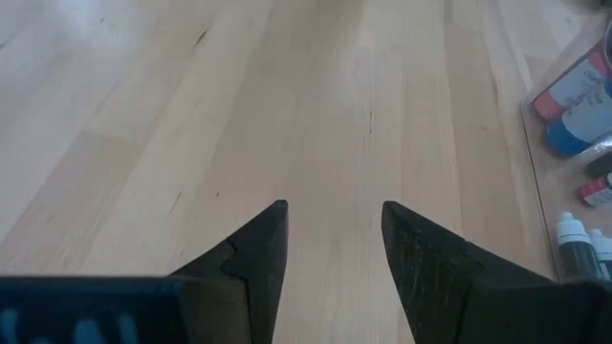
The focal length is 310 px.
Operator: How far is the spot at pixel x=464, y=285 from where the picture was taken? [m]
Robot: 0.063m.
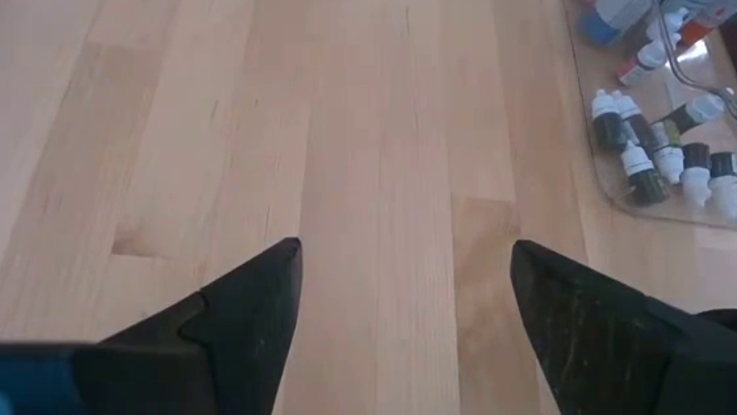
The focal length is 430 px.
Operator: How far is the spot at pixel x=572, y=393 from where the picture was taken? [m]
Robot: 0.083m.
